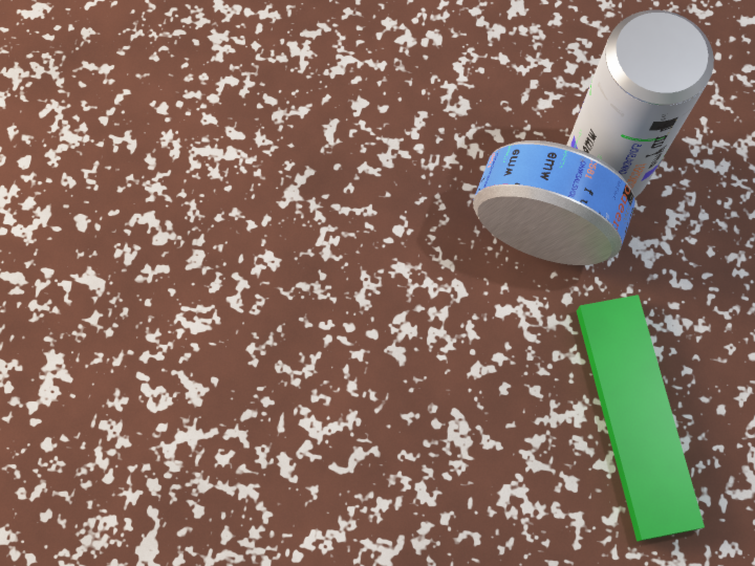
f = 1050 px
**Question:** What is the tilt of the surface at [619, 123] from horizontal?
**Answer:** 90 deg

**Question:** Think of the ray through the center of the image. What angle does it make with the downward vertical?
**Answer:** 19 deg

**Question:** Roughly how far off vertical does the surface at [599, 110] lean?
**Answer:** 0 deg

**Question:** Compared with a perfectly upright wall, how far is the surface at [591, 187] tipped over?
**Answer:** 69 deg

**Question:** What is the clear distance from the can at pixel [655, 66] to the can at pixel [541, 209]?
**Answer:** 10 mm

